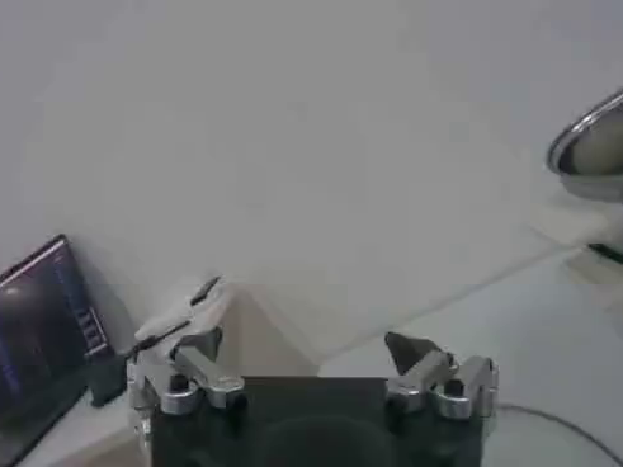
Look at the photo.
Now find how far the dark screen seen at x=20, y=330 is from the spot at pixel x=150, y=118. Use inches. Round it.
19 inches.

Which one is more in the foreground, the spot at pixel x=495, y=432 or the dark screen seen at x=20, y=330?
The spot at pixel x=495, y=432.

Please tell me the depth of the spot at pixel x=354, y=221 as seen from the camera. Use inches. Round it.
27 inches.

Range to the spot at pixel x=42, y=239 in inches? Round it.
30 inches.

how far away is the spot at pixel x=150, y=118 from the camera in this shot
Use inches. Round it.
27 inches.

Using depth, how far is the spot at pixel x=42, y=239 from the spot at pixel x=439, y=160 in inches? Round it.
28 inches.

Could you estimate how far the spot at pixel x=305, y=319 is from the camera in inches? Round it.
30 inches.

